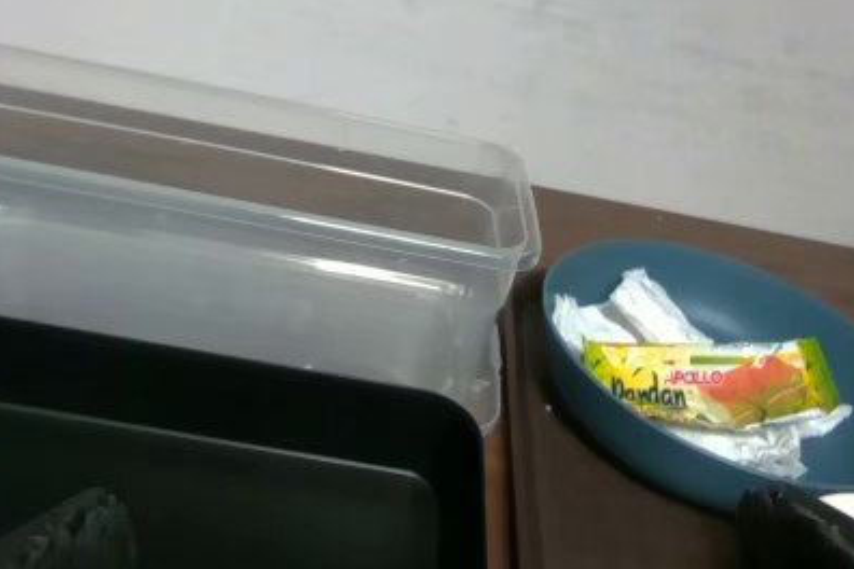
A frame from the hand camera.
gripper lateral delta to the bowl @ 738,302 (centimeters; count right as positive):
19.5
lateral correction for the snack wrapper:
right
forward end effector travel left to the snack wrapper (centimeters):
23.7
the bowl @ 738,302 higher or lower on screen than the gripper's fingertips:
higher
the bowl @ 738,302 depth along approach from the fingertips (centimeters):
31.9
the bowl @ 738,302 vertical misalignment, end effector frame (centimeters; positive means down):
13.7
